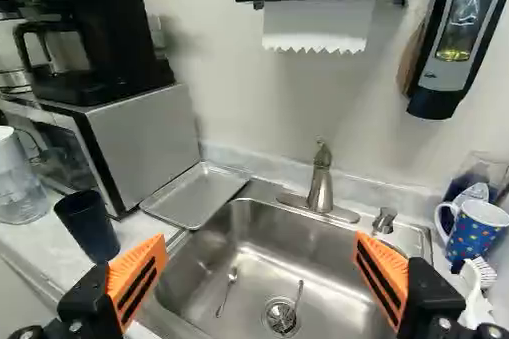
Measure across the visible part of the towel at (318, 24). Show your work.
True size ≈ 19.4 cm
Edges: (263, 22), (368, 26)
Size in pixels = √((368 - 263)² + (26 - 22)²) = 105 px
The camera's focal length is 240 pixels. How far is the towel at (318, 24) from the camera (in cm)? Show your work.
Distance from the camera = focal length · true size / size in pixels = 240 · 19.4 / 105 = 44.3 cm
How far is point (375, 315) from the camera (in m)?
0.653
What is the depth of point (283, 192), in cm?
81.3
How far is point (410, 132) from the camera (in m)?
0.622
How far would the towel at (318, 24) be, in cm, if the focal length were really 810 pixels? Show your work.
Distance from the camera = focal length · true size / size in pixels = 810 · 19.4 / 105 = 149.7 cm
